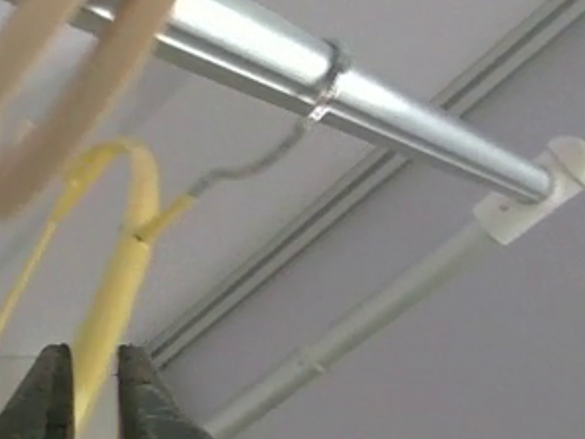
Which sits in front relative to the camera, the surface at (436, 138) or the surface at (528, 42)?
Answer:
The surface at (436, 138).
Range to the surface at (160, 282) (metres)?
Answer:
0.920 m.
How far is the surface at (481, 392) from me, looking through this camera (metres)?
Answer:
0.885 m.
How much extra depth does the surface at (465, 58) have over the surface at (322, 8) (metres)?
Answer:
0.201 m.
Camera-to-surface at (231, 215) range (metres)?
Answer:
0.886 m.
